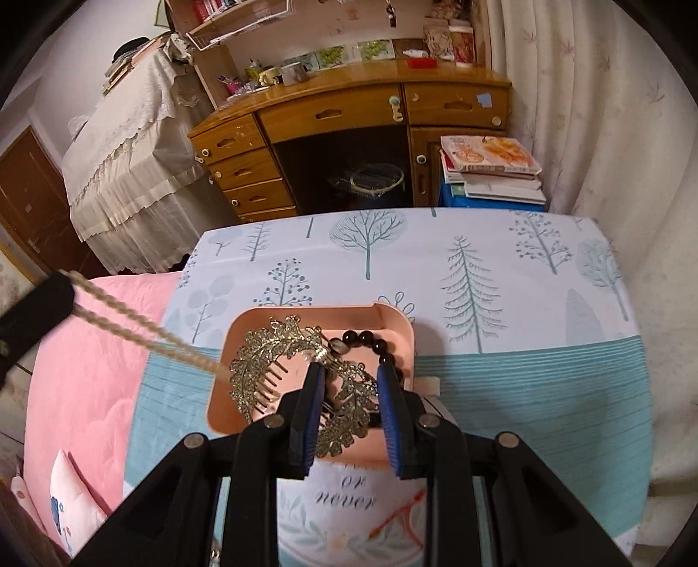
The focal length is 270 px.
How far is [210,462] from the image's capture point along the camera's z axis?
0.063m

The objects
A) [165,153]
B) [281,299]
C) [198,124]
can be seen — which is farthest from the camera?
[198,124]

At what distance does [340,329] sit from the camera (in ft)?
0.863

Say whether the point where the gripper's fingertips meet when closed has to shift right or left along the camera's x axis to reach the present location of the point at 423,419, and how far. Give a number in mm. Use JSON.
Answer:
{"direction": "right", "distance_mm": 23}

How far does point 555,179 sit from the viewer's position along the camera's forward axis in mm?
505

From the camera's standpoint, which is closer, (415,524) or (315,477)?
(415,524)

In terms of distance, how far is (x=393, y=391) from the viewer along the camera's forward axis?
3.80 inches

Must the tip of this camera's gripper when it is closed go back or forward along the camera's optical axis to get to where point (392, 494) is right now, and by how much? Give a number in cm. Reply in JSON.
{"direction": "forward", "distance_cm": 5.0}

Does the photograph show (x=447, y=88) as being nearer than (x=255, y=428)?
No

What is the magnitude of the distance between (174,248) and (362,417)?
5.351ft

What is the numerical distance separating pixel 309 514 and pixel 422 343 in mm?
195

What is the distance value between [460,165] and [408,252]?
15.78 inches

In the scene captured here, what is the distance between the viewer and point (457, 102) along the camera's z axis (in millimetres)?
602

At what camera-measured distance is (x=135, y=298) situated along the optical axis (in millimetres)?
596

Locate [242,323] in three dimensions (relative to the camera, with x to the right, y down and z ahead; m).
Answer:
(-0.109, 0.023, 0.254)

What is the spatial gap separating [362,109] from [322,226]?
1.994 ft

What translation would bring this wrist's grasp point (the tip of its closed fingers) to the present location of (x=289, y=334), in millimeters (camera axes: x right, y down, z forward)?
(-31, -20, 1)

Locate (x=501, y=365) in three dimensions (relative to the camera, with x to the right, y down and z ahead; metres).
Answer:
(0.140, 0.060, 0.215)

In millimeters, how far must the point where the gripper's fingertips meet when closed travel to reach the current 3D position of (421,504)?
150

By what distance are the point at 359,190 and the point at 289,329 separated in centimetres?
105.5

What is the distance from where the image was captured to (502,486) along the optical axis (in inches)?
1.96

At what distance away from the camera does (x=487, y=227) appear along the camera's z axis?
0.980 ft

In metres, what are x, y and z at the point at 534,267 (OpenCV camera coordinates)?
(0.214, -0.038, 0.255)

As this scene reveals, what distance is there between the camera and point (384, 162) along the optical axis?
1.162 m

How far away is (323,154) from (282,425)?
1.301m

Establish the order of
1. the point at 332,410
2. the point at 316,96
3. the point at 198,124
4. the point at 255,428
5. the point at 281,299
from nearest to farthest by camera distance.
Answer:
the point at 255,428, the point at 332,410, the point at 281,299, the point at 316,96, the point at 198,124
